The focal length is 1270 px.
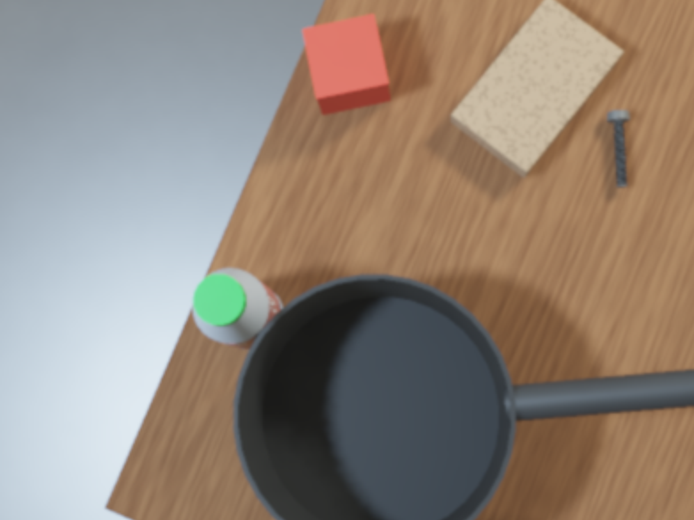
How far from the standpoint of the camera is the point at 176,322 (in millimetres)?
1724

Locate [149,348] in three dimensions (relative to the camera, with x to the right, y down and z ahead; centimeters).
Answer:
(-26.6, 12.0, 172.2)

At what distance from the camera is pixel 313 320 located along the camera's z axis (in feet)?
2.844

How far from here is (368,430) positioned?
2.807 feet

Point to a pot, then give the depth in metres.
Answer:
(417, 414), 0.855 metres

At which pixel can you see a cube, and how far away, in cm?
[347,64], 84.1 cm

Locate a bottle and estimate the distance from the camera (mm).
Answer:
(233, 307), 741 mm

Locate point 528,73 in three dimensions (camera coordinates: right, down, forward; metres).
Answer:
(0.123, -0.126, 0.859)

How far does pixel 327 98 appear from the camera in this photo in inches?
33.26

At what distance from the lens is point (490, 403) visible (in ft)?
2.796

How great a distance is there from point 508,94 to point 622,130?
0.081 m

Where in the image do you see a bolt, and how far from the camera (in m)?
[620,149], 0.859 m

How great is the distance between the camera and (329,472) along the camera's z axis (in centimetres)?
85.4

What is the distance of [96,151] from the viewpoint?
69.29 inches

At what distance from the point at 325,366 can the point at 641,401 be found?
0.723ft

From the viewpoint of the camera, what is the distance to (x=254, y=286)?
774 mm

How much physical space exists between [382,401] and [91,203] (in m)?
0.986
